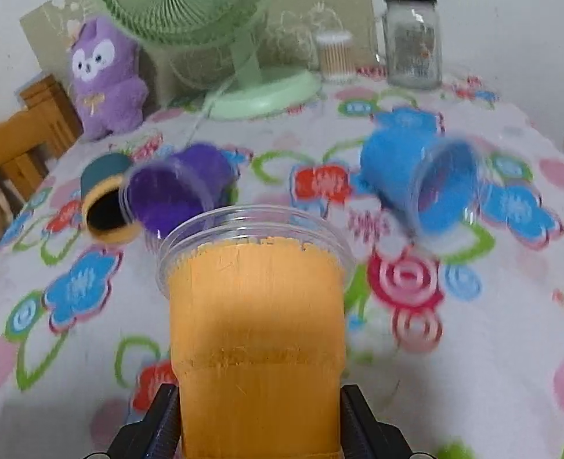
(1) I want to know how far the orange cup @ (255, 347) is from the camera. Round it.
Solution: 10 centimetres
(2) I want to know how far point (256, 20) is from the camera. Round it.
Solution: 37 centimetres
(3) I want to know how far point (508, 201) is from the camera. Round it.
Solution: 26 centimetres
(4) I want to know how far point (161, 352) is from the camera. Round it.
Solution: 21 centimetres
